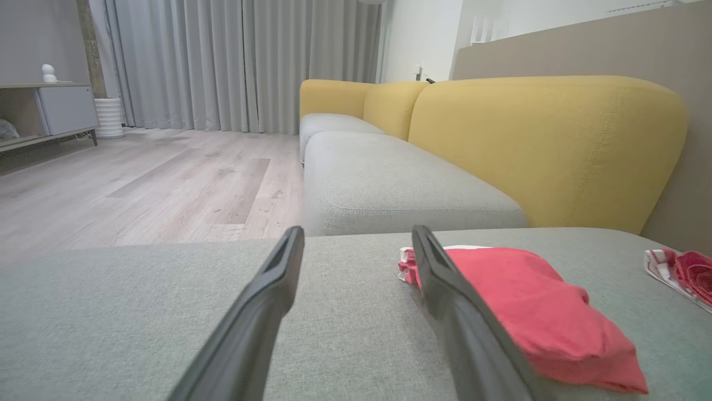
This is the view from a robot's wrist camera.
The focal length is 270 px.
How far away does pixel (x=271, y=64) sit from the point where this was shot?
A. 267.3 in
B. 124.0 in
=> B
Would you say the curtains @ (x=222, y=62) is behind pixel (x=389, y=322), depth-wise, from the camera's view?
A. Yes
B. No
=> A
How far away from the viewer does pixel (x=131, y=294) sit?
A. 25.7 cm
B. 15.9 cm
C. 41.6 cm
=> A
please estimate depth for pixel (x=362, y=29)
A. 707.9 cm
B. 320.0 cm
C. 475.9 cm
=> B
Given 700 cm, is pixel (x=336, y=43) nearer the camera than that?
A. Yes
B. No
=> A
